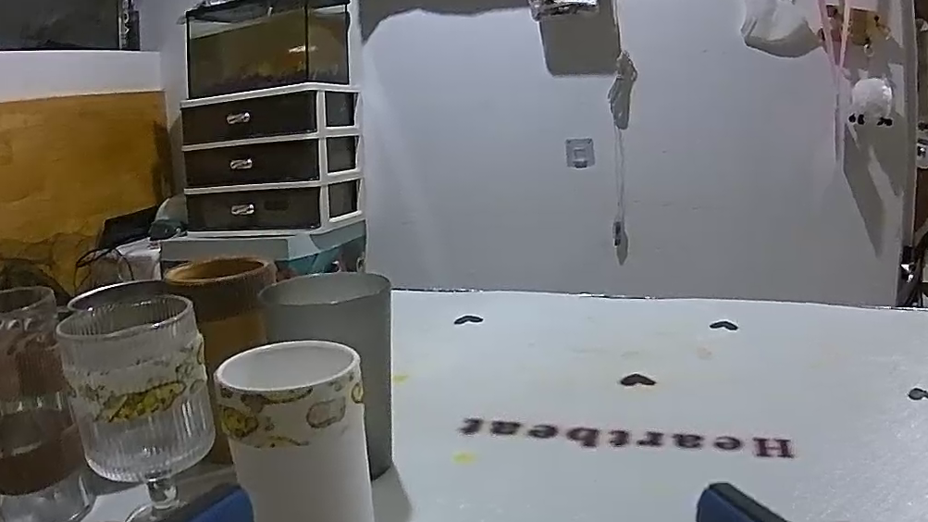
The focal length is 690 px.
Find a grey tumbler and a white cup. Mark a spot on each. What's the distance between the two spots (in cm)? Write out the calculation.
Grey tumbler: at (350, 308), depth ≈ 35.4 cm
White cup: at (288, 401), depth ≈ 26.3 cm
Difference across the image ≈ 3.8 cm
Depth difference = 35.4 - 26.3 = 9.1 cm
Straight-line distance = √(difference across the image² + depth difference²) = √(3.8² + 9.1²) = 9.9 cm
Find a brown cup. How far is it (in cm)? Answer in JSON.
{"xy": [226, 288], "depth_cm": 38.5}
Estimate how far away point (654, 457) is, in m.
0.401
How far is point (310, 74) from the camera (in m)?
1.221
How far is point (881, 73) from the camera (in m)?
1.072
